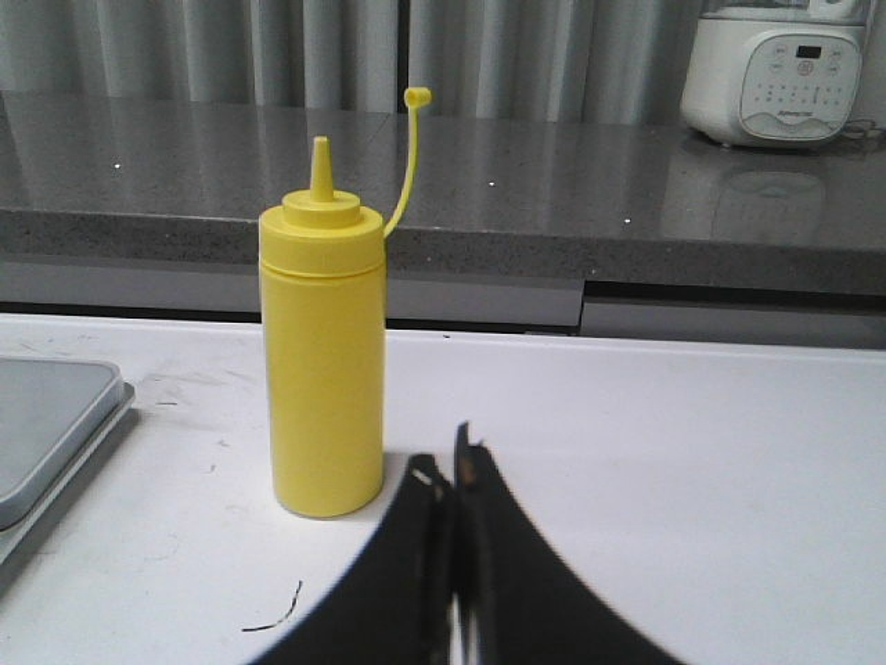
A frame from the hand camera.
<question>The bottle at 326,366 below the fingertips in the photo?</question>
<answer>No.</answer>
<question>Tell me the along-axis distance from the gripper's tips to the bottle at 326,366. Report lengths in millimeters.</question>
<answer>Roughly 208 millimeters.</answer>
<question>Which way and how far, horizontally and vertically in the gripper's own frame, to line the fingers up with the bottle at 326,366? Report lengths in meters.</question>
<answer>Move the gripper 0.060 meters left and 0.070 meters down.</answer>
